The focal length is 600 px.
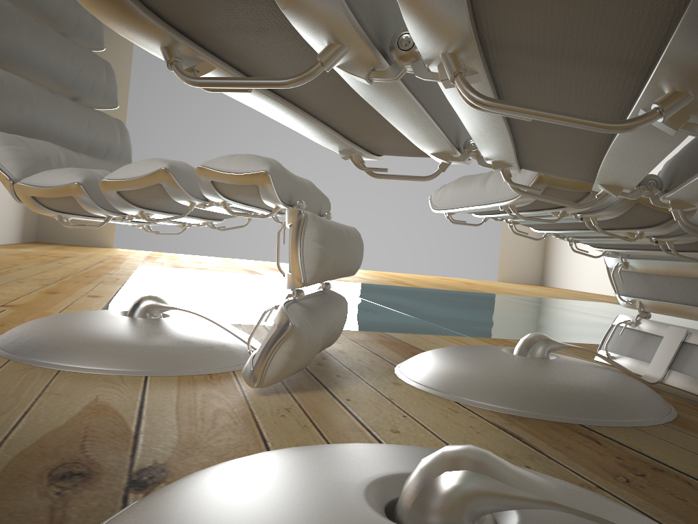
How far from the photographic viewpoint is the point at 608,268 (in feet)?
5.17

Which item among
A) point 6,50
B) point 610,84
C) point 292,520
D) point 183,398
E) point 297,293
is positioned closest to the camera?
point 610,84

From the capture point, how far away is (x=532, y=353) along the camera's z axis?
1.22 metres

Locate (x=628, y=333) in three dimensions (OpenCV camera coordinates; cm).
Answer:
(68, 22, 147)

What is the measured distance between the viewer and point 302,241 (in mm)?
943

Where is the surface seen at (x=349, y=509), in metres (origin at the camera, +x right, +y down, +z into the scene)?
(0.00, 0.19, 0.43)

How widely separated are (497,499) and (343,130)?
1.07 ft

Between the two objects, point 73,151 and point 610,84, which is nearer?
point 610,84

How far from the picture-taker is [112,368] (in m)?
1.01

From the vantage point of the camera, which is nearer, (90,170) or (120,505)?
(120,505)

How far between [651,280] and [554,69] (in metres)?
1.26

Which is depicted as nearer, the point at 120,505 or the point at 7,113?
the point at 120,505

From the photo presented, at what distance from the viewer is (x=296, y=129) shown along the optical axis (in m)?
0.53

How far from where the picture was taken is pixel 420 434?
0.84 meters

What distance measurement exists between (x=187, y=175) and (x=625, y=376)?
926 millimetres

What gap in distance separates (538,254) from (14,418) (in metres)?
7.63

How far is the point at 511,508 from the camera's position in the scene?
1.35 ft

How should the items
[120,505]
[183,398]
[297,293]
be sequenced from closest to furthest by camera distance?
[120,505] → [183,398] → [297,293]

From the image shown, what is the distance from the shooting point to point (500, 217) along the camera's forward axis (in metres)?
1.36

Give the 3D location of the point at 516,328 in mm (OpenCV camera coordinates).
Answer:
(644, 326, 2327)

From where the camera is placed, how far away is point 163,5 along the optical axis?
0.30 metres

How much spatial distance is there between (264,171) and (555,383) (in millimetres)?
623

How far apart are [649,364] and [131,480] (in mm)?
1154
